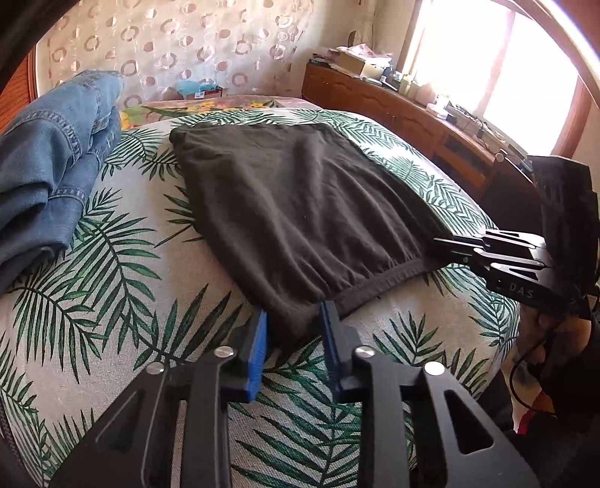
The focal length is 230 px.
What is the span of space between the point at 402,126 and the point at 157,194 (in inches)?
57.74

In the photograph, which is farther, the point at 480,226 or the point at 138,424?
the point at 480,226

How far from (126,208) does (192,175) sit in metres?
0.066

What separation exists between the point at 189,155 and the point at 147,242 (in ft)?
0.343

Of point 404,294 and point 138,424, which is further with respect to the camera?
point 404,294

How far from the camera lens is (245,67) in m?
1.401

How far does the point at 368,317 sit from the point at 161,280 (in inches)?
5.23

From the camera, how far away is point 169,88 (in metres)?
1.265

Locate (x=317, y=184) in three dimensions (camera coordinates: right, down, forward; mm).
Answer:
(22, -62, 202)

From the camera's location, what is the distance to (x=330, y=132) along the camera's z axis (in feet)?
0.972

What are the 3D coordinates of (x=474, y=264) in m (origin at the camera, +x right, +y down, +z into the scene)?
(0.150, 0.009, 0.149)

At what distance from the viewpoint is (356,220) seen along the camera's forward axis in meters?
0.183

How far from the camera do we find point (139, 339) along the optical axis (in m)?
0.103

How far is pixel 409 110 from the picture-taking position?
108.3 centimetres

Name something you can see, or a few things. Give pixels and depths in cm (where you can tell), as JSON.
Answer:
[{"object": "bed cover", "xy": [124, 262], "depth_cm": 12.9}, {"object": "folded jeans", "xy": [56, 161]}, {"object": "dark pants", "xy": [300, 202], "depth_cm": 18.4}]

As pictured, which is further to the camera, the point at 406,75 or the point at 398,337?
the point at 406,75

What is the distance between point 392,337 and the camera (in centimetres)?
13.2

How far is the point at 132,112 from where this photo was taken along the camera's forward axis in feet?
2.579
